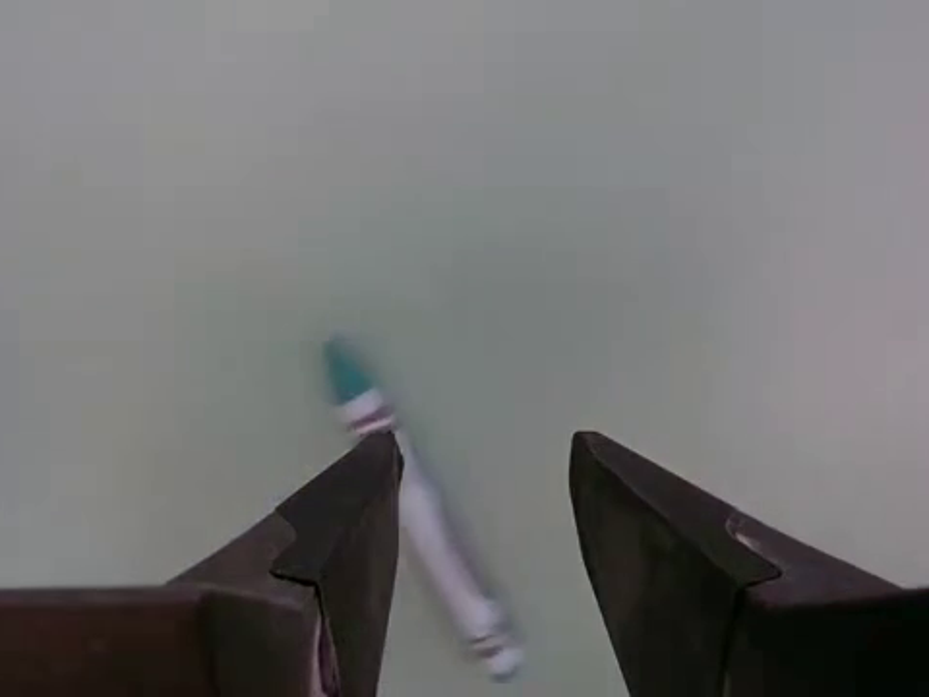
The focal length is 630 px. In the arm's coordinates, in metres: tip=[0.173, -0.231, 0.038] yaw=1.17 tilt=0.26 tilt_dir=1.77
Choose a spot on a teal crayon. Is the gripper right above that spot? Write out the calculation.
Teal crayon: pixel (413, 521)
Where the gripper would land: (439, 410)
Error right in the image ≈ -0.006 m
Error up in the image ≈ -0.027 m
Image right, in the arm's axes = (cos(yaw), sin(yaw)) = (cos(1.17), sin(1.17)) = (0.390, 0.921)
Image up, in the arm's axes = (-sin(yaw), cos(yaw)) = (-0.921, 0.390)
Move = error right · image right + error up · image up = -0.006 · (0.390, 0.921) + (-0.027) · (-0.921, 0.390) = (0.023, -0.016) m
New position = tip + move = (0.173, -0.231) + (0.023, -0.016) = (0.196, -0.247) m
Length of the move = √(0.023² + (-0.016)²) = 0.028 m
Lined up (within 0.02 m)? 0.028 ≥ 0.02, so no
